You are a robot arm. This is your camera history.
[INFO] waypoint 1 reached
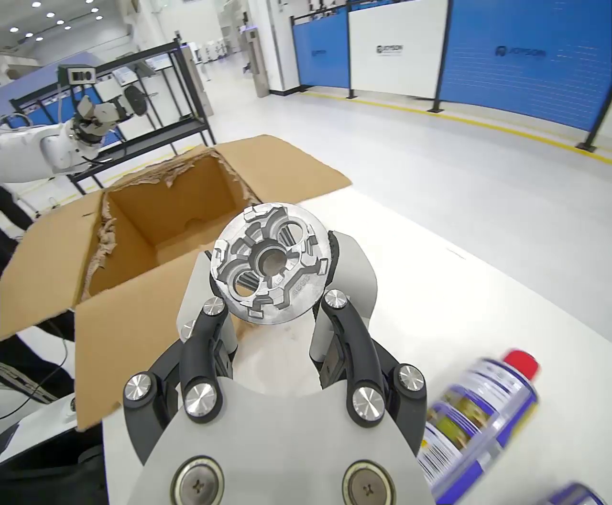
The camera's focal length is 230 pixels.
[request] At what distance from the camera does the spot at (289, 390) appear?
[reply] 29.0 cm
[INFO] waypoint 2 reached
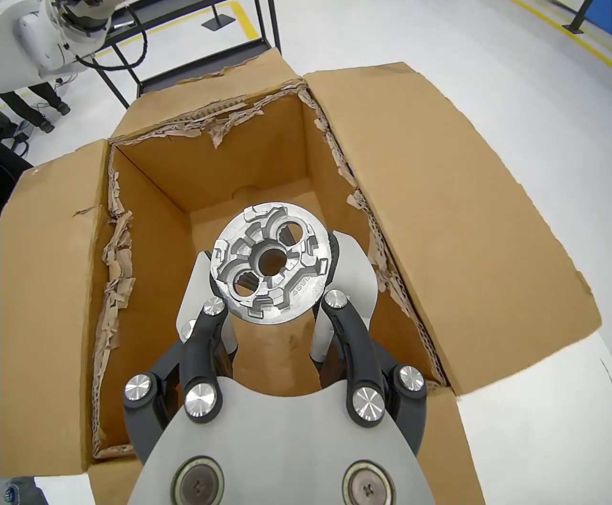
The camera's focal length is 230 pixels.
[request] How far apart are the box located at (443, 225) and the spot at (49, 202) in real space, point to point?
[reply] 35.0 cm
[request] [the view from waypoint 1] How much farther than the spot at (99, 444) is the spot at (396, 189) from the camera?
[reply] 95.0 cm
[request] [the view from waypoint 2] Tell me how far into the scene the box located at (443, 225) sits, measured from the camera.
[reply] 15.4 cm
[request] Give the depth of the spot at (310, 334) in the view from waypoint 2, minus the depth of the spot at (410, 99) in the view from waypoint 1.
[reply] -257.2 cm
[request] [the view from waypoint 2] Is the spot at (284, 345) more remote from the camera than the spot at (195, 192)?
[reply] No
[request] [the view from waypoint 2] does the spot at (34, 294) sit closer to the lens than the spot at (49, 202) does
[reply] Yes
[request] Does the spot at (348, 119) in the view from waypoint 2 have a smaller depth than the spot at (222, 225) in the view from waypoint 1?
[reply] Yes
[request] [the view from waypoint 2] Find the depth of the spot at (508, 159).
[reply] 106.6 cm
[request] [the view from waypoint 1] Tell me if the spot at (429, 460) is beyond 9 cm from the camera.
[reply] Yes
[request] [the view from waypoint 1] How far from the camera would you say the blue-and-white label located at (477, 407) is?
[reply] 18.4 cm
